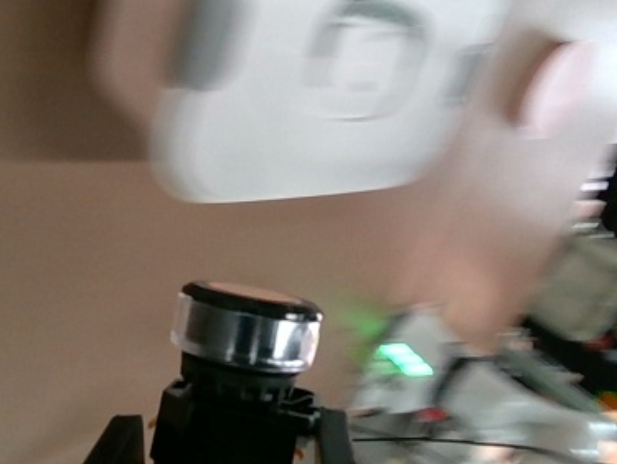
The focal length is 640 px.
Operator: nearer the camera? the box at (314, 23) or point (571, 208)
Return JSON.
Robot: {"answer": "box at (314, 23)"}
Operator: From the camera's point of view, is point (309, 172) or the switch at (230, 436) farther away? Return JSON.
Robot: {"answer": "point (309, 172)"}
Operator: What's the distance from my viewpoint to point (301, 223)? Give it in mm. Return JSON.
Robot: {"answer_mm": 821}
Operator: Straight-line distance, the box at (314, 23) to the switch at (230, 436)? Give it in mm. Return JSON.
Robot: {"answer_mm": 328}
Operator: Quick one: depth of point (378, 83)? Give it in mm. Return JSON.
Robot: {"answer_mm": 499}
